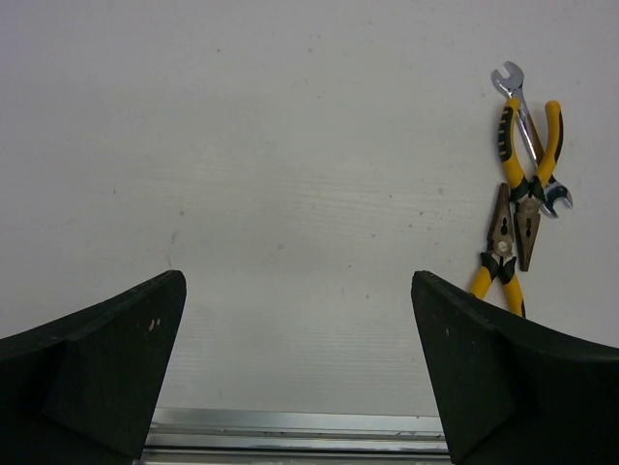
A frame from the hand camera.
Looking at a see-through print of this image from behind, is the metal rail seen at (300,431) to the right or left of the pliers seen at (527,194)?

Right

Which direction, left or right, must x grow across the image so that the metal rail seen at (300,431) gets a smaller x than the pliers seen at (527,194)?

Right

